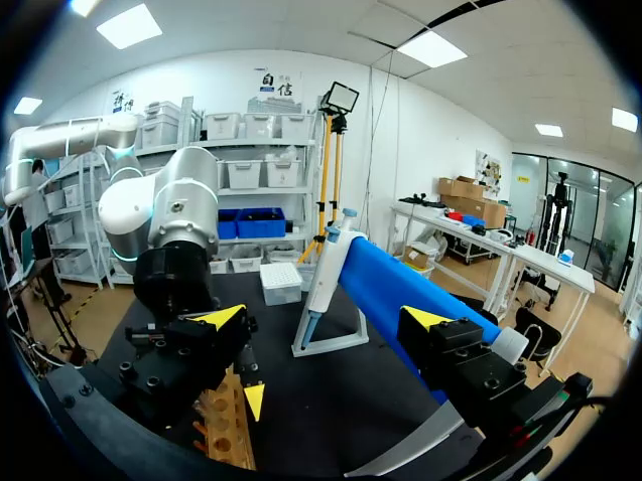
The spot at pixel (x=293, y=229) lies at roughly 1.97 metres from the camera.
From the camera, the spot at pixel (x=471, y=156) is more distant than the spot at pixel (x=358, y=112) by 0.77 metres.
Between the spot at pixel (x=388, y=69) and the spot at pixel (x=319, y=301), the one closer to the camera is the spot at pixel (x=319, y=301).
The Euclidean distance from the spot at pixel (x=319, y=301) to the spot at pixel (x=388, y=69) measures 3.08 metres.
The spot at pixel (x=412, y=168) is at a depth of 2.70 metres.
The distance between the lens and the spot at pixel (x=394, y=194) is 2.73 metres.
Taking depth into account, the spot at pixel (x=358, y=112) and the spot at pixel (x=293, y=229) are 1.64 metres apart.
